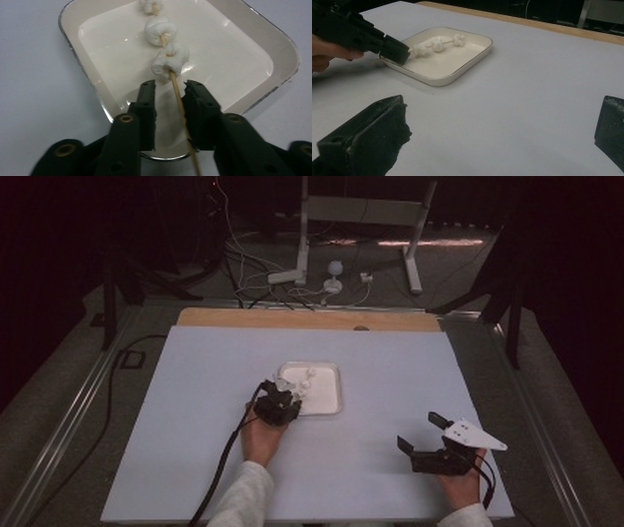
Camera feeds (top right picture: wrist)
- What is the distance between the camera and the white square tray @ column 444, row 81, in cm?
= 26.4
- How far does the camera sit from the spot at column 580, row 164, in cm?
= 16.7
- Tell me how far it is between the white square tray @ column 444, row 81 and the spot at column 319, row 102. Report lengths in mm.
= 167
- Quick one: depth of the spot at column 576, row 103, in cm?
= 22.8
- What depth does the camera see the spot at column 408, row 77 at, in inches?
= 11.7
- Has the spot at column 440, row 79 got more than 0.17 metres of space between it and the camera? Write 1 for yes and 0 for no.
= 1
